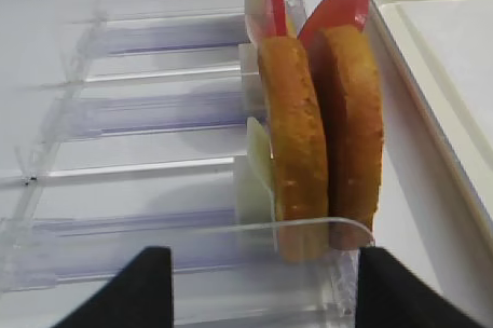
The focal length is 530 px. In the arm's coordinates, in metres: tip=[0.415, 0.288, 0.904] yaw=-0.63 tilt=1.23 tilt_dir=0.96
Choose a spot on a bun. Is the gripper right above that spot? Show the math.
Bun: at (342, 62)
Spot straight below the gripper: below the image
Error right in the image: about 0.029 m
Error up in the image: about 0.106 m
Image right, in the arm's axes = (cos(yaw), sin(yaw)) = (cos(-0.63), sin(-0.63)) = (0.808, -0.589)
Image up, in the arm's axes = (-sin(yaw), cos(yaw)) = (0.589, 0.808)
Move = error right * image right + error up * image up = 0.029 * (0.808, -0.589) + 0.106 * (0.589, 0.808) = (0.086, 0.069) m
New position = tip + move = (0.415, 0.288) + (0.086, 0.069) = (0.501, 0.357) m
Distance to move = sqrt(0.086^2 + 0.069^2) = 0.110 m
Lined up (within 0.02 m)? 0.110 >= 0.02, so no
